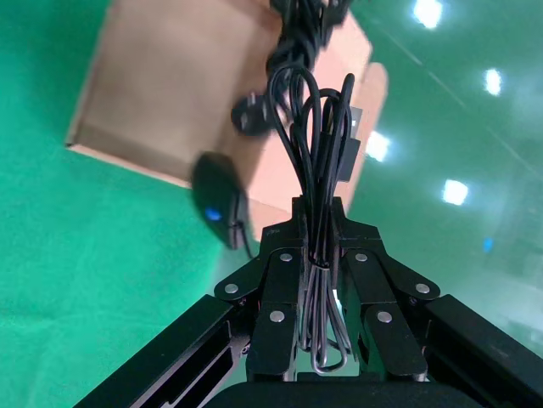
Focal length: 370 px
Q: please estimate depth for the spot at pixel [175, 165]
(A) 72.5cm
(B) 43.5cm
(C) 121.1cm
(D) 26.0cm
A: (B)
Q: Who is nearer to the camera, the spot at pixel [275, 216] or the spot at pixel [2, 273]?
(A) the spot at pixel [275, 216]
(B) the spot at pixel [2, 273]
A: (B)
Q: what's the real distance the spot at pixel [55, 131] to the spot at pixel [2, 273]
(A) 8.8cm
(B) 14.4cm
A: (B)
Q: Say how far the spot at pixel [68, 288] is from the spot at pixel [275, 216].
(A) 11.8cm
(B) 25.2cm
A: (B)
